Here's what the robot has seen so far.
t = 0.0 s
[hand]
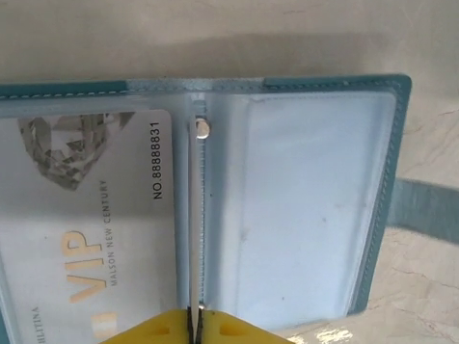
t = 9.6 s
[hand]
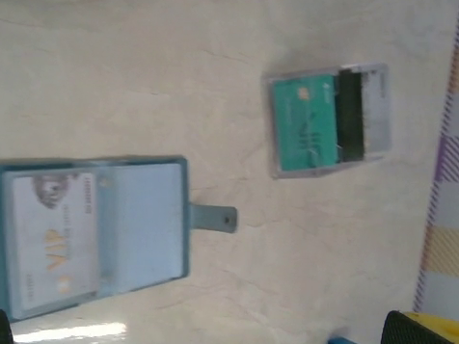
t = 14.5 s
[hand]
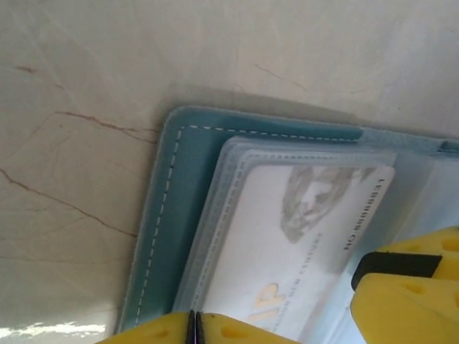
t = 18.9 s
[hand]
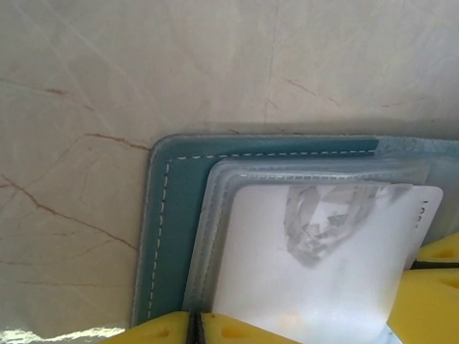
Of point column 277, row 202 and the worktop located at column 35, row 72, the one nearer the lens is the worktop located at column 35, row 72.
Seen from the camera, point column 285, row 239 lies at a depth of 8.8 cm.
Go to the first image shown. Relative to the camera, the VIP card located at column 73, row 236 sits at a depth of 11.5 cm.
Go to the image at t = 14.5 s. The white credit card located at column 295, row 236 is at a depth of 10.2 cm.
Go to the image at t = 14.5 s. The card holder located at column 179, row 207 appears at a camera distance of 8.5 cm.
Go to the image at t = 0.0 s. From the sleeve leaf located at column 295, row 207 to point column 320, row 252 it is 2.5 cm.
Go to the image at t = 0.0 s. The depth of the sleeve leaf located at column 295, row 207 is 13.5 cm.
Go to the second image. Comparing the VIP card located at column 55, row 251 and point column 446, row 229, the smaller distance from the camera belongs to the VIP card located at column 55, row 251.
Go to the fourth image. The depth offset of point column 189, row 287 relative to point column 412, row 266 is -2.2 cm.
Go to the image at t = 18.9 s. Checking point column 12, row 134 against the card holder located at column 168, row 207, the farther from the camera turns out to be the card holder located at column 168, row 207.
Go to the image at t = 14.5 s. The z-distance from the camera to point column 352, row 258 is 12.6 cm.
